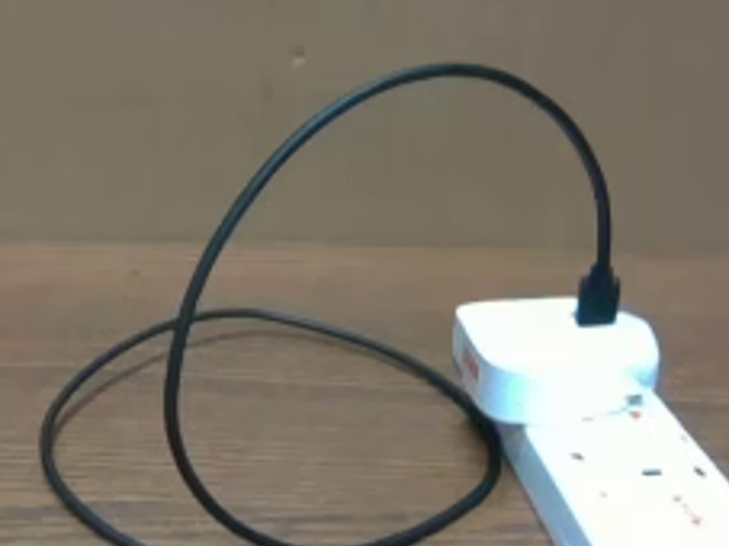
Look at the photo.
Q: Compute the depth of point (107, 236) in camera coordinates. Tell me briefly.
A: 24.4in or so.
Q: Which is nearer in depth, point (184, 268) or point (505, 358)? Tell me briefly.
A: Point (505, 358).
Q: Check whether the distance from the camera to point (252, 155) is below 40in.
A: Yes.
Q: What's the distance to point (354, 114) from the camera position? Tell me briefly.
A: Estimated at 23.7in.
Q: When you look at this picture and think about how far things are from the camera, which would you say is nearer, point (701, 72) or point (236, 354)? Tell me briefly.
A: That would be point (236, 354).
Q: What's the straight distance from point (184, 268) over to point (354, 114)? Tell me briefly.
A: Roughly 5.1in.
